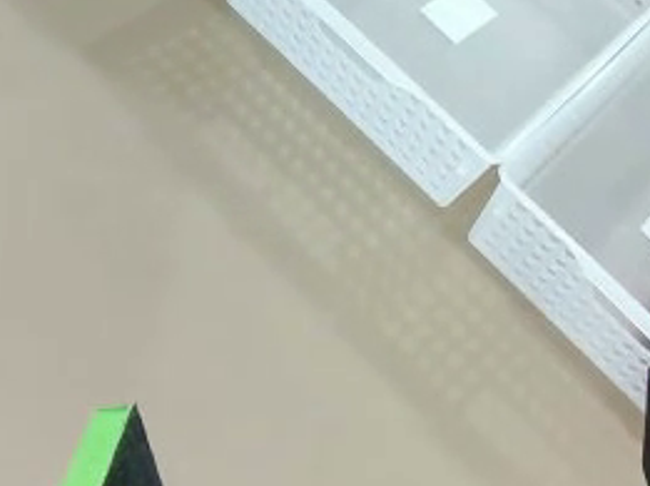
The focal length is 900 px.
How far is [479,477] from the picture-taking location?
0.464m

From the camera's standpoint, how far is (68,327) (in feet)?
1.446

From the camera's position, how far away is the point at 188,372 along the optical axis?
0.449m

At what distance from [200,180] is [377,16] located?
0.179 meters

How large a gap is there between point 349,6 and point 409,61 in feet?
0.180

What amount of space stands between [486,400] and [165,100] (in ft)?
0.816

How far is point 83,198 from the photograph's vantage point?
18.66 inches

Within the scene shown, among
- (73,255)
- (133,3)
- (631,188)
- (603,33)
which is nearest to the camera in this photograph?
(73,255)

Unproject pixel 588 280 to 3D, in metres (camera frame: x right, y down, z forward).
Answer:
(0.137, 0.021, 0.456)

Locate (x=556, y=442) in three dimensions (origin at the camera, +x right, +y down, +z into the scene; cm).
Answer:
(12.8, 11.2, 48.4)

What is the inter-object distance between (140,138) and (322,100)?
0.377ft

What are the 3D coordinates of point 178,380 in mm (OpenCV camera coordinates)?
(-73, 69, 445)

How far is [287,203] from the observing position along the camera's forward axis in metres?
0.507

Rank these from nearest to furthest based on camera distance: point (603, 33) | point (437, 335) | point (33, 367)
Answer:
point (33, 367)
point (437, 335)
point (603, 33)

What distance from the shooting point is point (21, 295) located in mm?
441

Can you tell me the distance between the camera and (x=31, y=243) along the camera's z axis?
45.5 cm

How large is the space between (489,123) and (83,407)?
0.309m

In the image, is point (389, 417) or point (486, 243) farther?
point (486, 243)

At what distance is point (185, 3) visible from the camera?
1.802 ft

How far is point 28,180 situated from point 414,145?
21.6 centimetres

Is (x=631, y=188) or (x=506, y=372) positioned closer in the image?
(x=506, y=372)

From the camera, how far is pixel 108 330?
446 millimetres
